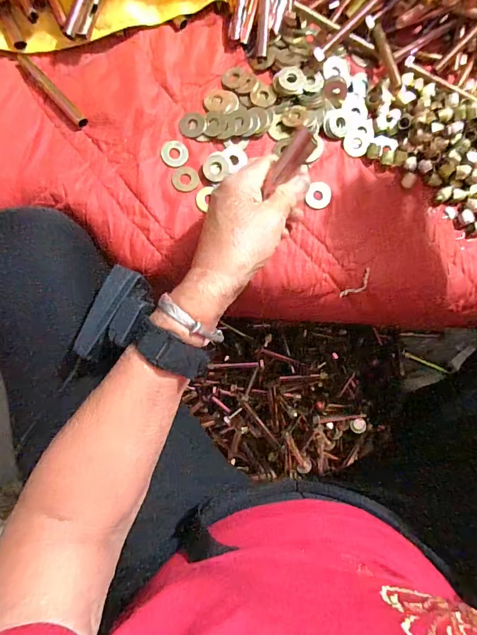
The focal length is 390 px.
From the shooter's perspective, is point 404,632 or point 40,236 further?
point 40,236

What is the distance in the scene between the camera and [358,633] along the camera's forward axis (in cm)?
21.8

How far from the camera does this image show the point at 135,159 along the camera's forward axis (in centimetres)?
35.6

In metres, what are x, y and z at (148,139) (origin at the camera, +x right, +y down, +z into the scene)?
(-0.084, -0.166, 0.359)

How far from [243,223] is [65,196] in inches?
6.85

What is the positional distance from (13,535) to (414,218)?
1.342 feet

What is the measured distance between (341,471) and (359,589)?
1.431 ft

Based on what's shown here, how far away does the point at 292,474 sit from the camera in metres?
0.62

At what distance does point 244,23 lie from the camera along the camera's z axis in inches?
14.47

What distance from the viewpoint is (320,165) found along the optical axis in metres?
0.37

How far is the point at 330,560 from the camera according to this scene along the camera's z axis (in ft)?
0.95

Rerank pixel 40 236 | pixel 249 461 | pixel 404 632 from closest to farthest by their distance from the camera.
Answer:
pixel 404 632
pixel 40 236
pixel 249 461

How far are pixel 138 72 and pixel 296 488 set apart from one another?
24.30 inches

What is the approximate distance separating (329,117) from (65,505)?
38.7cm

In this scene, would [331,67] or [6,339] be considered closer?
[6,339]

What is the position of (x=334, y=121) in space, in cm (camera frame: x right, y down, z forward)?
(9.1, -18.6, 36.7)

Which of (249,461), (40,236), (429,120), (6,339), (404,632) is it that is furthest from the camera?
(249,461)

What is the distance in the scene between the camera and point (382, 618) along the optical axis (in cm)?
22.9

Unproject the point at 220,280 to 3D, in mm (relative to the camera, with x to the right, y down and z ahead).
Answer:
(-13, -25, 267)

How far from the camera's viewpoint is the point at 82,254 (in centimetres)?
33.1

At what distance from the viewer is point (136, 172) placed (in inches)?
13.97

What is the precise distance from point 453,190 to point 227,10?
0.28m

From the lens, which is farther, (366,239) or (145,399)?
(366,239)
